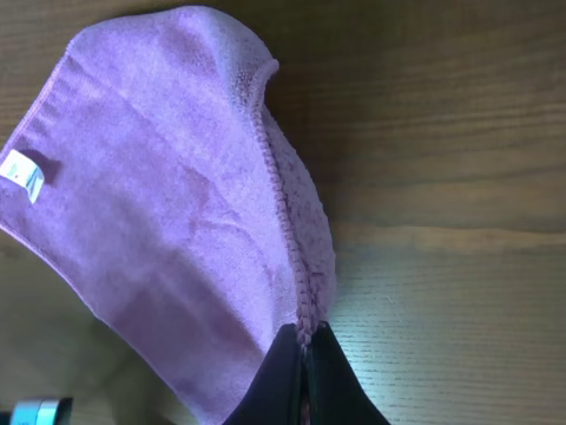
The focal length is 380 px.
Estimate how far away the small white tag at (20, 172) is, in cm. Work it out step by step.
Actual size ≈ 3.4 cm
Edges: (6, 159), (39, 188)
Size in pixels = √((39 - 6)² + (188 - 159)²) = 44 px
Depth = focal length · actual size / size in pixels = 380 · 3.4 / 44 = 29.4 cm
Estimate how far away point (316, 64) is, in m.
0.238
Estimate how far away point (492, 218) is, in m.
0.232
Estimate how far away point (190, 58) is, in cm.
23.4
